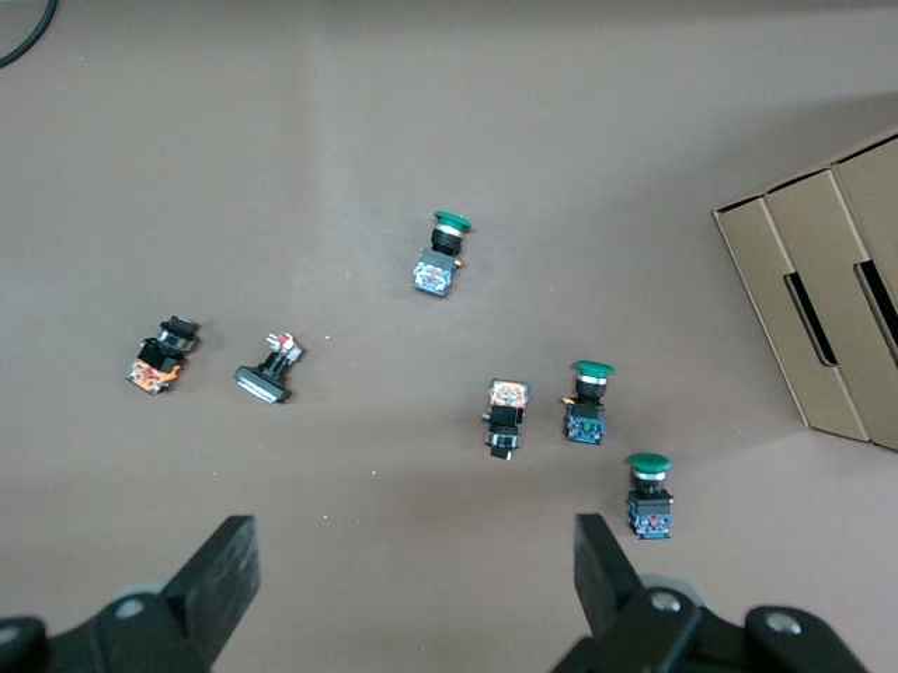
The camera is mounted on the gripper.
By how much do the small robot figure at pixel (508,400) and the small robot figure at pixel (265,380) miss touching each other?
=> 18.6 cm
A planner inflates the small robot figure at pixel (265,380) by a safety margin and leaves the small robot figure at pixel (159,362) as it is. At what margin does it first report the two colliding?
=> 5.3 cm
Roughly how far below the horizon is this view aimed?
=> 88 degrees
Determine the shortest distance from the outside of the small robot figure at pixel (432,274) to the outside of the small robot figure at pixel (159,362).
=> 21.6 cm
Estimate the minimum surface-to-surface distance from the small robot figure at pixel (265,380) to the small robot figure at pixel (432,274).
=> 12.7 cm
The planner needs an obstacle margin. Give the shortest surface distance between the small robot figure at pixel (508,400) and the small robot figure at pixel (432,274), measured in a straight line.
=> 9.5 cm
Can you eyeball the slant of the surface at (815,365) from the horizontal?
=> 89 degrees
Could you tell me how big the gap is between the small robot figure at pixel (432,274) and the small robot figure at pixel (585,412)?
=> 14.5 cm
